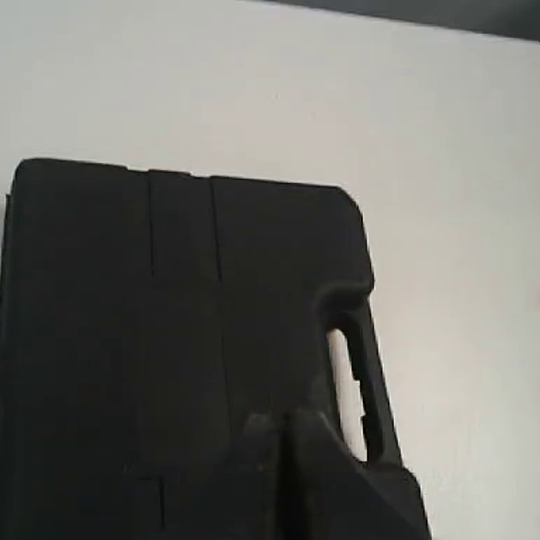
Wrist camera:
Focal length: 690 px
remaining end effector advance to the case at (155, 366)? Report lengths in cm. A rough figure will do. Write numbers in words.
twenty-one centimetres

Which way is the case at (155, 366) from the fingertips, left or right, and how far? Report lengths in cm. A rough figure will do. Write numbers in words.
left by six centimetres

